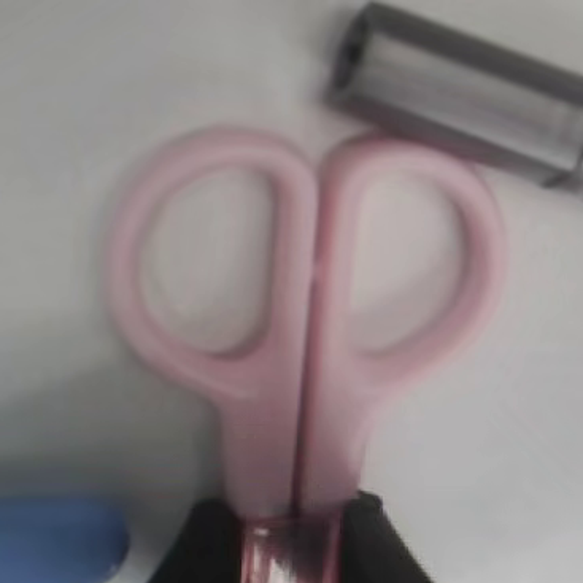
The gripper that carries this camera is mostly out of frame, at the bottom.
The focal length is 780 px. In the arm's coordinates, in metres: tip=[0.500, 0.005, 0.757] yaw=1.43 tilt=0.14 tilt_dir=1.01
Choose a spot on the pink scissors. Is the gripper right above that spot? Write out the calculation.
Pink scissors: at (297, 397)
Where the gripper would land: (286, 561)
Offset right in the image ~ 0.001 m
Offset up in the image ~ 0.031 m
Image right, in the arm's axes = (cos(yaw), sin(yaw)) = (cos(1.43), sin(1.43)) = (0.140, 0.990)
Image up, in the arm's axes = (-sin(yaw), cos(yaw)) = (-0.990, 0.140)
Move = offset right * image right + offset up * image up = 0.001 * (0.140, 0.990) + 0.031 * (-0.990, 0.140) = (-0.031, 0.005) m
Target = tip + move = (0.500, 0.005) + (-0.031, 0.005) = (0.469, 0.010) m
Distance to move = sqrt((-0.031)**2 + 0.005**2) = 0.031 m
Lined up (within 0.02 m)? 0.031 >= 0.02, so no
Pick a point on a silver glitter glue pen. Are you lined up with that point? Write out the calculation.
Silver glitter glue pen: at (453, 91)
Where the gripper would land: (286, 561)
Offset right in the image ~ 0.017 m
Offset up in the image ~ 0.069 m
Image right, in the arm's axes = (cos(yaw), sin(yaw)) = (cos(1.43), sin(1.43)) = (0.140, 0.990)
Image up, in the arm's axes = (-sin(yaw), cos(yaw)) = (-0.990, 0.140)
Move = offset right * image right + offset up * image up = 0.017 * (0.140, 0.990) + 0.069 * (-0.990, 0.140) = (-0.066, 0.026) m
Target = tip + move = (0.500, 0.005) + (-0.066, 0.026) = (0.434, 0.031) m
Distance to move = sqrt((-0.066)**2 + 0.026**2) = 0.071 m
Lined up (within 0.02 m)? 0.071 >= 0.02, so no
